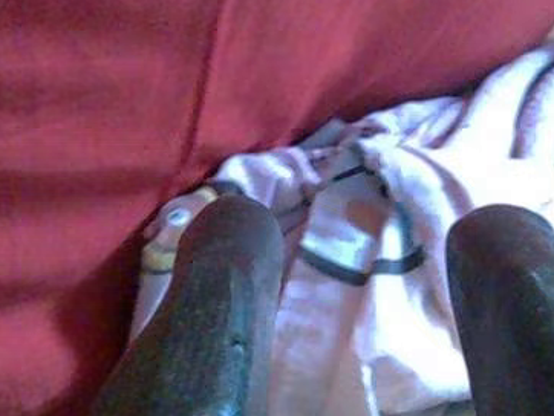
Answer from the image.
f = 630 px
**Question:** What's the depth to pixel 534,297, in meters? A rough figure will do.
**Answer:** 0.07 meters.

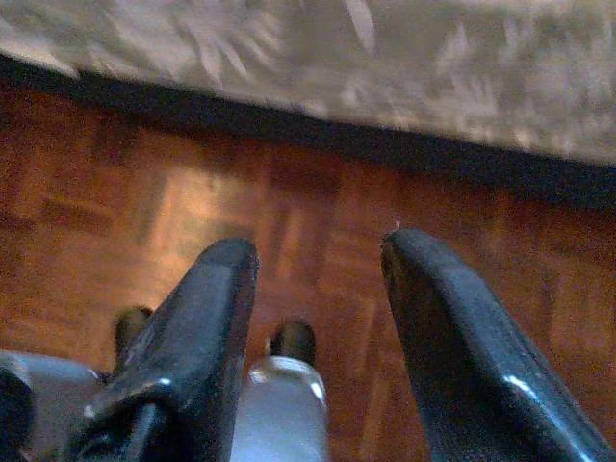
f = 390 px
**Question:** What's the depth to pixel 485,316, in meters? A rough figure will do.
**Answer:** 0.06 meters.

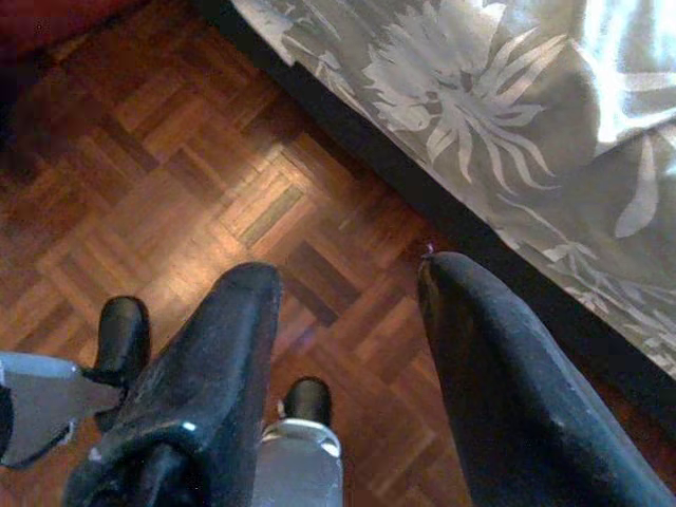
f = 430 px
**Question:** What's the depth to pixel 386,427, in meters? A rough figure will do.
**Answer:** 0.64 meters.

